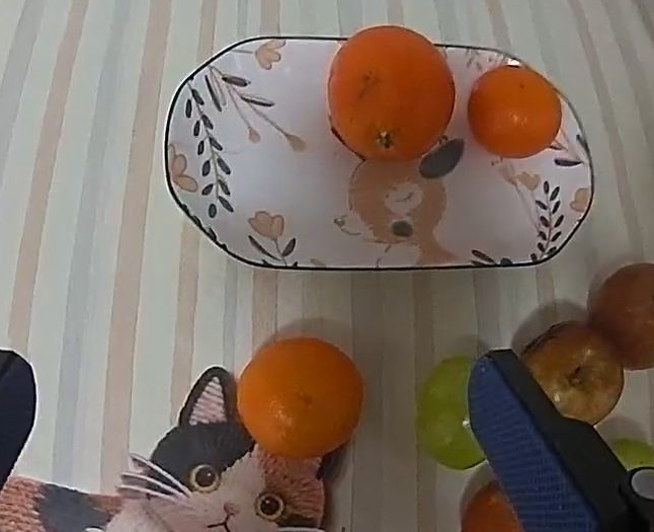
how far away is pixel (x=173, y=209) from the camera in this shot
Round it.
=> Close to 15 inches.
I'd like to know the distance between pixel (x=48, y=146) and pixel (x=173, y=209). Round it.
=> 4 inches
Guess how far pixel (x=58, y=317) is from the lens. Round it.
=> I'd say 13 inches.
